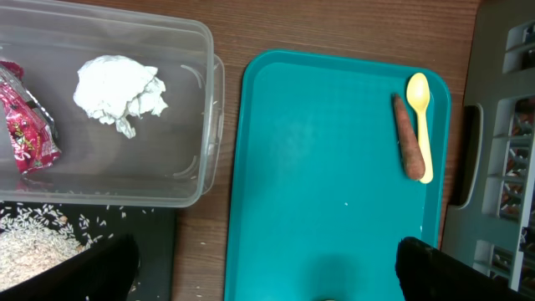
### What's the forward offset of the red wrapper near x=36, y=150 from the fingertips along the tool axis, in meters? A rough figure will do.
The red wrapper near x=36, y=150: 0.21 meters.

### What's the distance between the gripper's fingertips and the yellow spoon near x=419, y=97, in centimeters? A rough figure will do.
Estimated at 38 centimeters.

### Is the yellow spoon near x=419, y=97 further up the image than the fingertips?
Yes.

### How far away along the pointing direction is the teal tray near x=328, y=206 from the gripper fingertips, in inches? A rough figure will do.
About 10 inches along the axis.

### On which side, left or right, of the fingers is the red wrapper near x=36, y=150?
My answer: left.

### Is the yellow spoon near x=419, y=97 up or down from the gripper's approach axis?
Move the gripper down.

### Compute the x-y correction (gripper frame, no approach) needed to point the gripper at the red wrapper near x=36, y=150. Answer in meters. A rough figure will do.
The gripper should go 0.27 meters to the left and 0.06 meters down.

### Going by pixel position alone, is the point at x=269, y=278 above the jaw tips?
No.

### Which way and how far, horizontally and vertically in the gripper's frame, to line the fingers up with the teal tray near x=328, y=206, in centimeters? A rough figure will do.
The sideways and vertical offset from the gripper's axis to the teal tray near x=328, y=206 is 9 centimeters to the right and 17 centimeters down.

